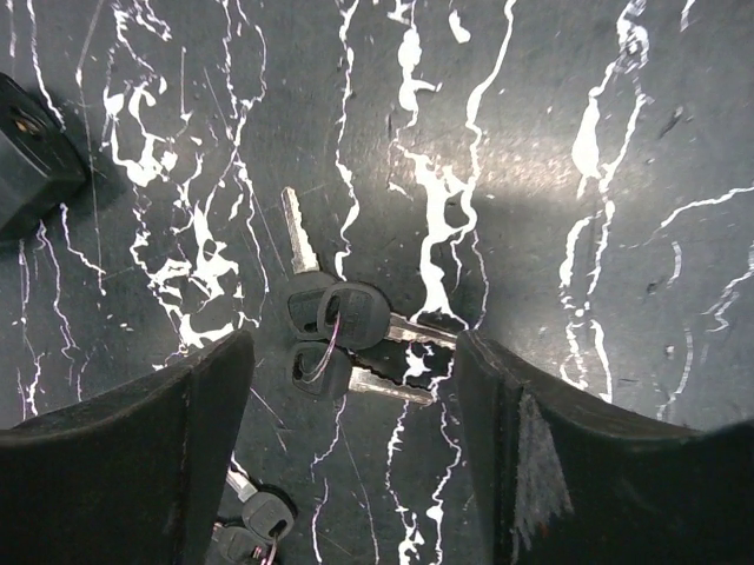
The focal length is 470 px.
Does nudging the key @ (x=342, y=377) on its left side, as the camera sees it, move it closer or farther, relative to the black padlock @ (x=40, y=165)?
Farther
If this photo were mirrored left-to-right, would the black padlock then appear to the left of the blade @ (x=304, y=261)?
No
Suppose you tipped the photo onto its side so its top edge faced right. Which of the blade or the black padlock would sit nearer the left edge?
The blade
